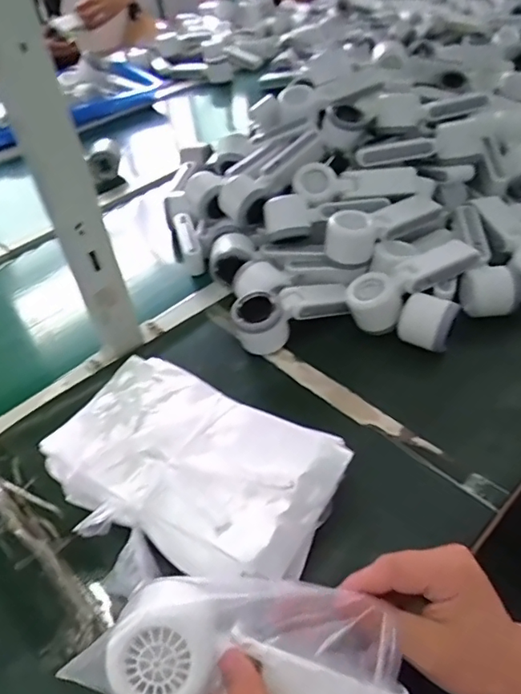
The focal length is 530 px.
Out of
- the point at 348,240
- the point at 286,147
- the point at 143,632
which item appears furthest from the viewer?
the point at 286,147

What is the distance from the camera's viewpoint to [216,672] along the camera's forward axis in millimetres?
297

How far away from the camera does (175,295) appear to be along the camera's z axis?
0.76 metres

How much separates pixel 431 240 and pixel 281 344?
28.3cm

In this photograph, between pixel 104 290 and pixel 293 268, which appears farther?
pixel 293 268

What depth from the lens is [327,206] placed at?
0.70m

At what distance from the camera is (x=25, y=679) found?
1.323 feet

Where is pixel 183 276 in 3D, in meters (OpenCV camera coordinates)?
(-0.110, -0.099, 0.751)

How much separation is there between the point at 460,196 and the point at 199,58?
905 mm

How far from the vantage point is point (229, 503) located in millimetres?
426

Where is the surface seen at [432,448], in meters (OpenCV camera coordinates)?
(0.169, 0.099, 0.520)

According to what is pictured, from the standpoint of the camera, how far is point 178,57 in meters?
1.37

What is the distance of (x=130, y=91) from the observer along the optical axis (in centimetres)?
125.7

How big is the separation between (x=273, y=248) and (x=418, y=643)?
0.50 meters

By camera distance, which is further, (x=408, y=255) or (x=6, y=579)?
(x=408, y=255)

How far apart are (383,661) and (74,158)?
44.6cm

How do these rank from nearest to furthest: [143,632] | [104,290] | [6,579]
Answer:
1. [143,632]
2. [6,579]
3. [104,290]

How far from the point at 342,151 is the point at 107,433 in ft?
1.69

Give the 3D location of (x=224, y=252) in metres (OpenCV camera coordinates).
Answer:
(-0.047, -0.123, 0.689)

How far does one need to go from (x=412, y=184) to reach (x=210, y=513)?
53.2 centimetres

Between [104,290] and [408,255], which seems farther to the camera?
[408,255]

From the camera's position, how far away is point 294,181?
2.360 feet

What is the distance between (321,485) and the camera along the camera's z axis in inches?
17.77
